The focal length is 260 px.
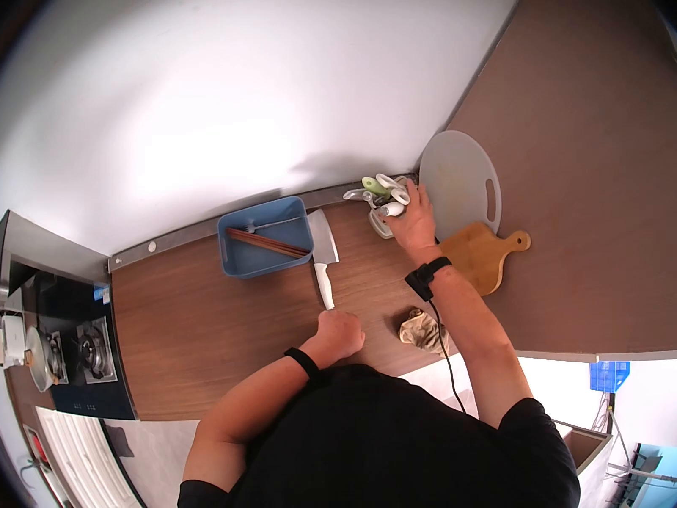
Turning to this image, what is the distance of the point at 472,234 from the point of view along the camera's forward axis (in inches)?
21.66

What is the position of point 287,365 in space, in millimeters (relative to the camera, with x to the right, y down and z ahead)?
(-82, 174, 380)

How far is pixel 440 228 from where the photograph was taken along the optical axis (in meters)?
0.721

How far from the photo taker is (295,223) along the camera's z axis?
2.543 feet

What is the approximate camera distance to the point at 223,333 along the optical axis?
65.8 centimetres

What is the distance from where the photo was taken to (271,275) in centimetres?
69.1

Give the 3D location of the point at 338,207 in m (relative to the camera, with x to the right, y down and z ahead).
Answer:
(0.000, -0.140, 0.779)

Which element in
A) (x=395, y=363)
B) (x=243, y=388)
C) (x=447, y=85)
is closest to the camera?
(x=243, y=388)

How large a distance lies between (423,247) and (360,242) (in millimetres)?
270

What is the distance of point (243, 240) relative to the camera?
69.3 cm

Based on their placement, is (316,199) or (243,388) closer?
(243,388)

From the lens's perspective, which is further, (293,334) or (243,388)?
(293,334)

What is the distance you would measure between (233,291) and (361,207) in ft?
1.457

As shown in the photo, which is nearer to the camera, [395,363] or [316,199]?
[395,363]

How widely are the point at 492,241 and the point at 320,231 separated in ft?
1.511

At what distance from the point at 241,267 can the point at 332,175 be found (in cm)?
36.6

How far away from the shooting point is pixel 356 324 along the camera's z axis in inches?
18.99

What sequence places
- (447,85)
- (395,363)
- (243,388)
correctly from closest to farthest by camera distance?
1. (243,388)
2. (447,85)
3. (395,363)

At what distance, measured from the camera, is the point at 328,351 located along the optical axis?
16.29 inches

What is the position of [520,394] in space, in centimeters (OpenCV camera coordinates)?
(23.4, 18.0, 23.9)

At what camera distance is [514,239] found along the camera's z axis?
0.432 metres

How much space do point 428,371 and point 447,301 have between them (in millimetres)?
1166

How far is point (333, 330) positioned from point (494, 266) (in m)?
0.368
